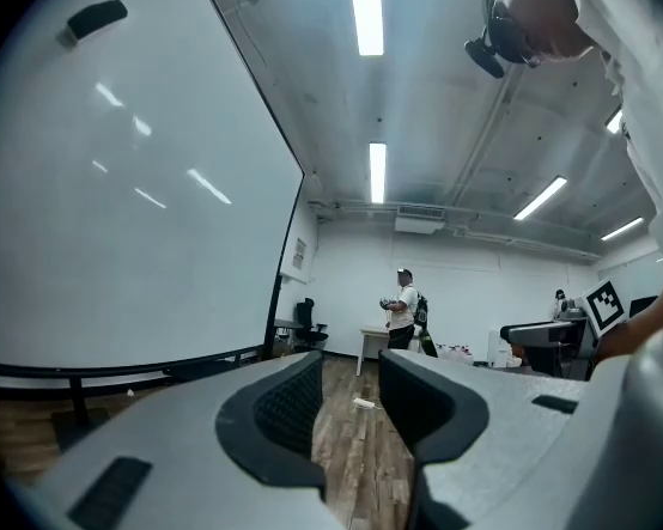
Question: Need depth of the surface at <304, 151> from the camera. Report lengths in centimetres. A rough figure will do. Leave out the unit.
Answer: 242

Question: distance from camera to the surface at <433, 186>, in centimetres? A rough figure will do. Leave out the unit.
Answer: 305

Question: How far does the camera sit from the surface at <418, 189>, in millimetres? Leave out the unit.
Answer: 3249

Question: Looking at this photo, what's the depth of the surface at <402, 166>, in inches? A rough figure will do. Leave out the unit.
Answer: 109

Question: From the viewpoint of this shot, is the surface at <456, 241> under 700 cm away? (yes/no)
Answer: Yes.

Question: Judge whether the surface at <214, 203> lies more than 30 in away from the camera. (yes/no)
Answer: No.

